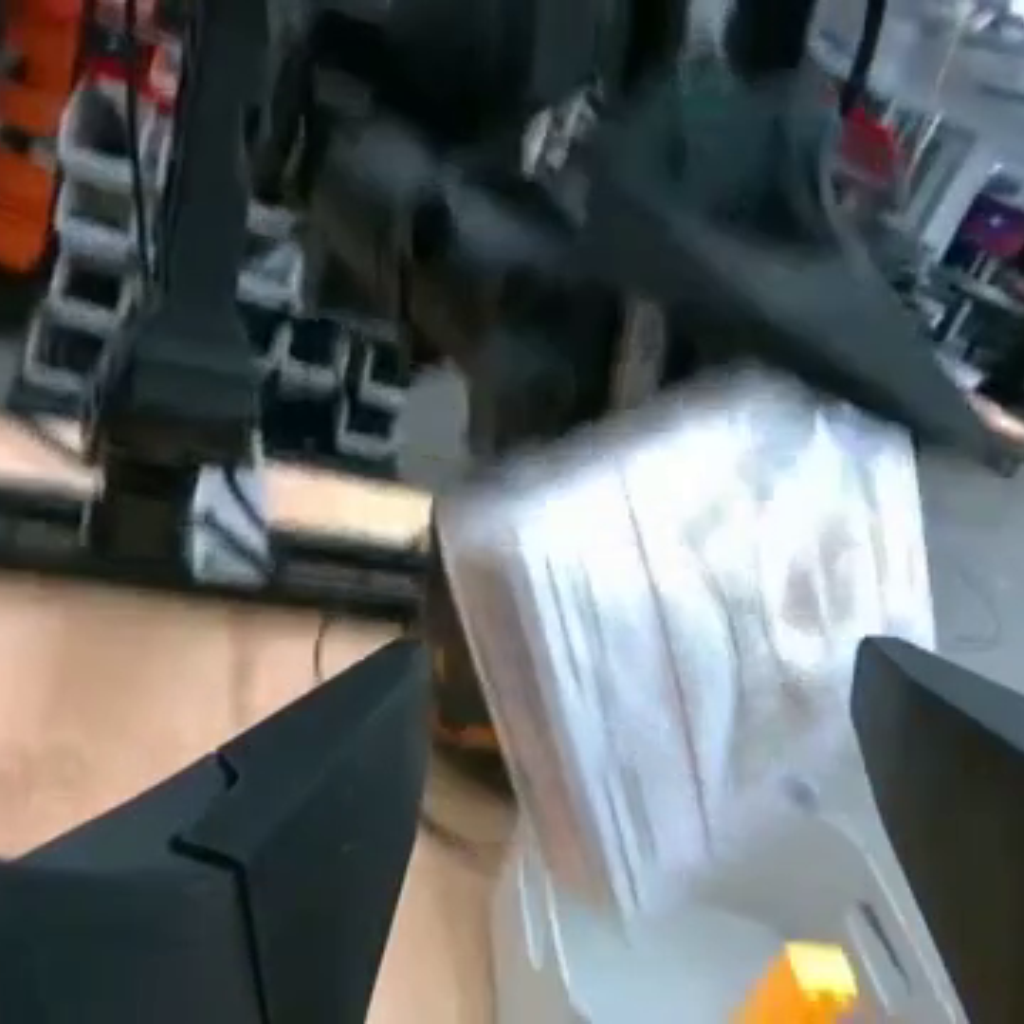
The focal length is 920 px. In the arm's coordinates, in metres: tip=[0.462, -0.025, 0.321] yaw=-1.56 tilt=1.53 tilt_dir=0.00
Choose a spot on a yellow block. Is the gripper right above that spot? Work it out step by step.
Yellow block: pixel (809, 982)
Going straight down, the gripper lands: below the picture
Error right in the picture: about 0.202 m
Error up in the picture: about 0.208 m
Picture right, in the arm's axes = (cos(yaw), sin(yaw)) = (cos(-1.56), sin(-1.56)) = (0.011, -1.000)
Picture up, in the arm's axes = (-sin(yaw), cos(yaw)) = (1.000, 0.011)
Move = error right * picture right + error up * picture up = 0.202 * (0.011, -1.000) + 0.208 * (1.000, 0.011) = (0.210, -0.200) m
Goal = tip + move = (0.462, -0.025) + (0.210, -0.200) = (0.672, -0.225) m
Length of the move = sqrt(0.210^2 + (-0.200)^2) = 0.290 m
Lined up (within 0.02 m)? 0.290 >= 0.02, so no
